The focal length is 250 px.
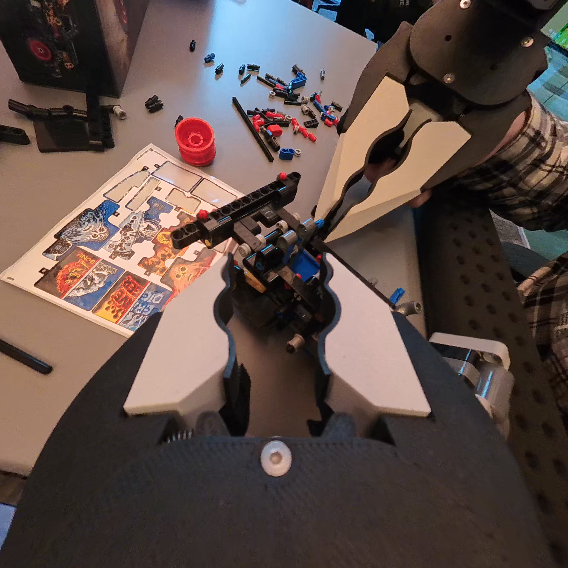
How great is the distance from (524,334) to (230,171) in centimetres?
29.0

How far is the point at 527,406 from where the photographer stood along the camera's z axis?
185mm

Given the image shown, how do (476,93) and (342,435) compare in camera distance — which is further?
(476,93)

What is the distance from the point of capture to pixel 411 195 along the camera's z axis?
0.516 feet

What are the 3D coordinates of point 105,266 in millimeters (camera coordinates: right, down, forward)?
(-114, -11, 158)

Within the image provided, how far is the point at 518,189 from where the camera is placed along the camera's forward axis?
28.1cm

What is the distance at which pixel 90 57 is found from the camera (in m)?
0.20

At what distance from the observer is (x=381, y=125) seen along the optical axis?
0.16 m

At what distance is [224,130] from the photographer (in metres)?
0.25

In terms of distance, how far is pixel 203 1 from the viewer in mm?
357

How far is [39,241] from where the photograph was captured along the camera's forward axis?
151 mm

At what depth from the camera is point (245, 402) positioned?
0.15 meters

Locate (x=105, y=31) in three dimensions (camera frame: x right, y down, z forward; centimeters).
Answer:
(-13.7, -19.3, 18.9)

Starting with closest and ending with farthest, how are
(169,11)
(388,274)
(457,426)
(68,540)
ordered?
1. (68,540)
2. (457,426)
3. (388,274)
4. (169,11)

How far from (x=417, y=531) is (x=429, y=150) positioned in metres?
0.18

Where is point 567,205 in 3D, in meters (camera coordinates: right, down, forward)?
(0.311, -0.086, 0.287)

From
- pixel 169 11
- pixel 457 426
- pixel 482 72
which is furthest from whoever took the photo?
pixel 169 11

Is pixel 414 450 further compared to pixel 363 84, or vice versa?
pixel 363 84

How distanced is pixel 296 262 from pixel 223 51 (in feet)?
1.09

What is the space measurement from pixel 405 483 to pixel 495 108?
196 mm

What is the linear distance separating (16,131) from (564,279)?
18.43 inches

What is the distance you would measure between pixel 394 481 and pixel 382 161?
20.3 centimetres
